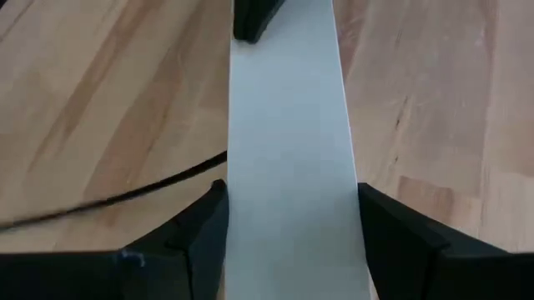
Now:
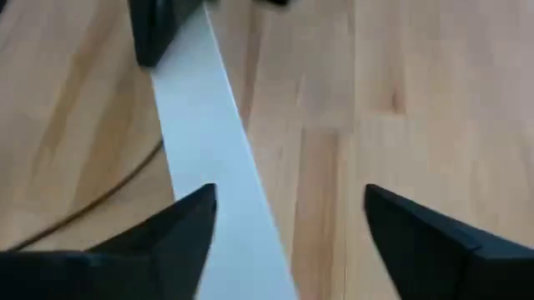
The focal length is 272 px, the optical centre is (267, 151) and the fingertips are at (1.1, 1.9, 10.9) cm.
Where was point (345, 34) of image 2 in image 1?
[479, 48]
